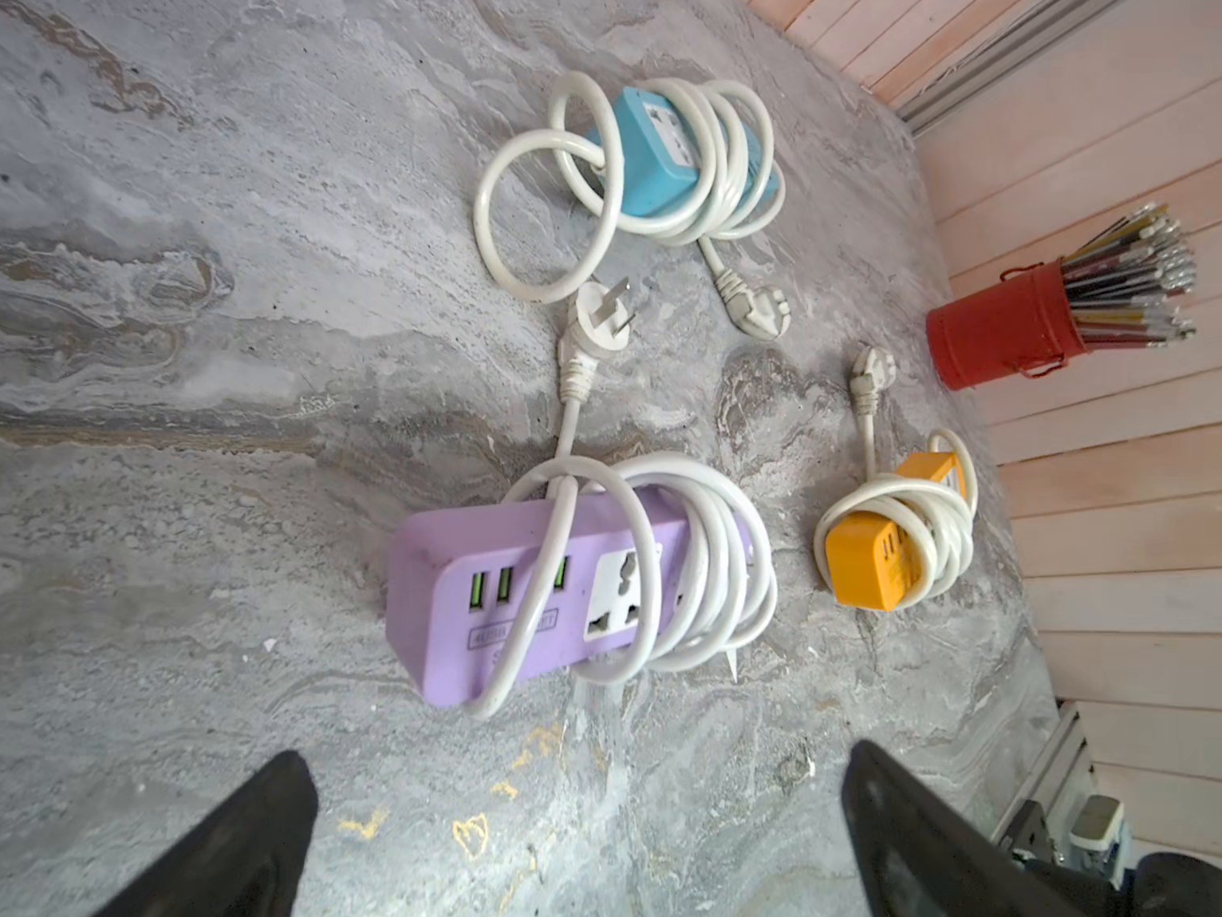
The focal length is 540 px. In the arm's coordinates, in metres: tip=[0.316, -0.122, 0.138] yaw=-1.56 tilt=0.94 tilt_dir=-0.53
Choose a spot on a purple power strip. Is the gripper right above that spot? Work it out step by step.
Purple power strip: pixel (455, 615)
Going straight down, the gripper lands at: (377, 706)
Gap right in the image ≈ 0.003 m
Gap up in the image ≈ 0.027 m
Image right, in the arm's axes = (cos(yaw), sin(yaw)) = (cos(-1.56), sin(-1.56)) = (0.011, -1.000)
Image up, in the arm's axes = (-sin(yaw), cos(yaw)) = (1.000, 0.011)
Move = gap right · image right + gap up · image up = 0.003 · (0.011, -1.000) + 0.027 · (1.000, 0.011) = (0.027, -0.003) m
Target = tip + move = (0.316, -0.122) + (0.027, -0.003) = (0.343, -0.125) m
Length of the move = √(0.027² + (-0.003)²) = 0.027 m
Lined up (within 0.02 m)? 0.027 ≥ 0.02, so no
